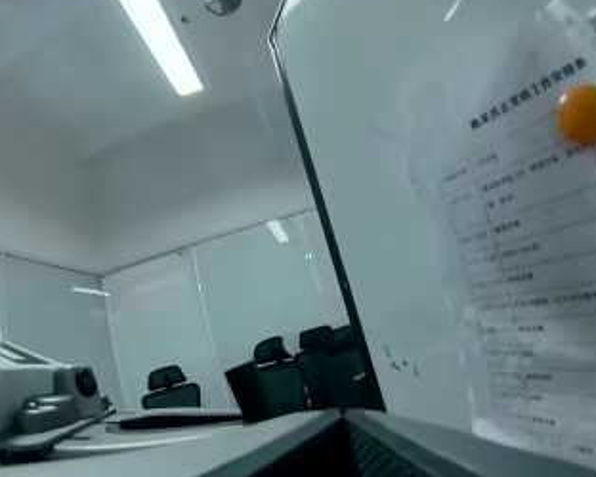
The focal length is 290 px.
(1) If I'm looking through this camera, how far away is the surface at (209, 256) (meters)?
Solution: It's roughly 2.96 metres from the lens.
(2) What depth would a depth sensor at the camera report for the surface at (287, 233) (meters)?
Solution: Depth: 2.91 metres.
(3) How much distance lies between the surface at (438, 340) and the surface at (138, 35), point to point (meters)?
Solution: Best guess: 2.78 metres.
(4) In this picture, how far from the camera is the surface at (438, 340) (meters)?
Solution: It's roughly 0.21 metres from the lens.
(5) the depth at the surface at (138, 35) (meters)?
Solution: Somewhere near 1.95 metres.
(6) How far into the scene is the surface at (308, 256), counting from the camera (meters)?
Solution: The surface at (308, 256) sits about 2.84 metres away.
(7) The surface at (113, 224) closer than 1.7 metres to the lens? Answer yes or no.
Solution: No
